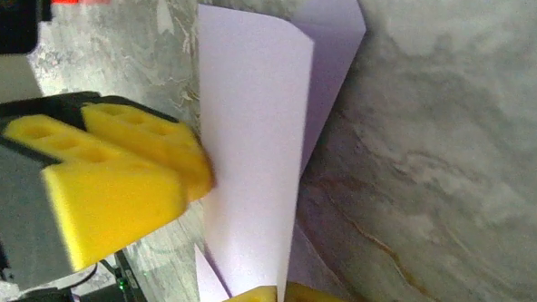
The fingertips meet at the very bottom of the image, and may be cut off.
Determine whether the paper near column 255, row 130 is within 0.06 metres of the end-effector fingertips.
Answer: yes
